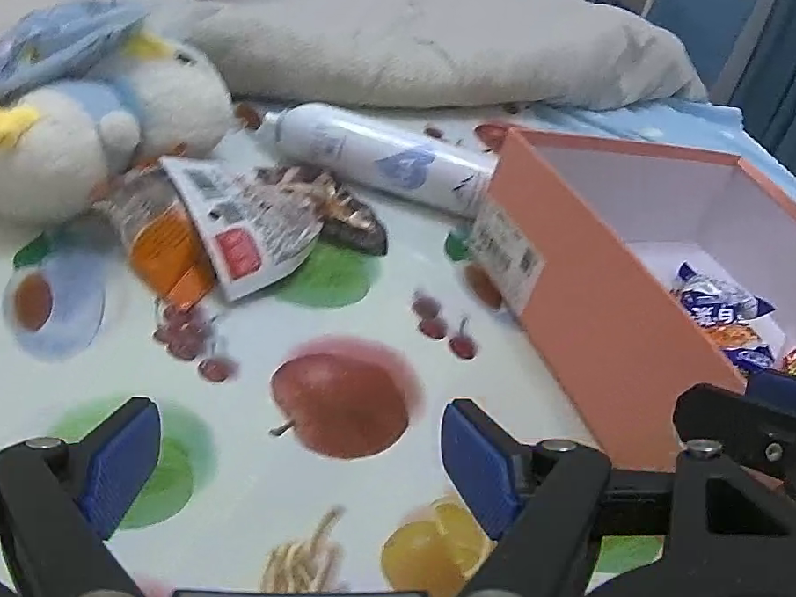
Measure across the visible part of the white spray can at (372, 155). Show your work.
Physical size ≈ 6.4 cm
Endpoints: (362, 187), (385, 119)
Size in pixels = √((385 − 362)² + (187 − 119)²) = 72 px
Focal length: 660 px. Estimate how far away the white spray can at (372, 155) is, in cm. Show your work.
Depth = focal length × physical size / size in pixels = 660 × 6.4 / 72 = 58.7 cm
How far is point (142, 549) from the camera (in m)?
0.287
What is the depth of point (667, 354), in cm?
33.8
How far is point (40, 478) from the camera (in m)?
0.086
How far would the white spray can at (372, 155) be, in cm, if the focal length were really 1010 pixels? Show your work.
Depth = focal length × physical size / size in pixels = 1010 × 6.4 / 72 = 89.8 cm
